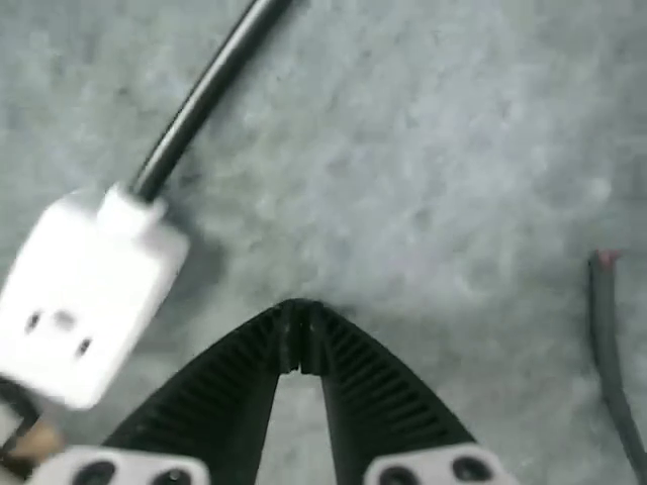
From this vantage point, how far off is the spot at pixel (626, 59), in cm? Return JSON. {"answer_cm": 8.4}
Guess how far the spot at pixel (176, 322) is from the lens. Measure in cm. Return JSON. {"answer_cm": 12.6}
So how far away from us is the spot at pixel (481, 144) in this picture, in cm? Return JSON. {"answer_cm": 9.4}
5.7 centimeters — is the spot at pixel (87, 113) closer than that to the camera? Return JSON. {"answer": false}
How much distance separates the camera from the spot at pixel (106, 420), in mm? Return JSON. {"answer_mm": 151}
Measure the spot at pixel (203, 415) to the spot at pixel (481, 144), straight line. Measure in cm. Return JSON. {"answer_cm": 7.8}
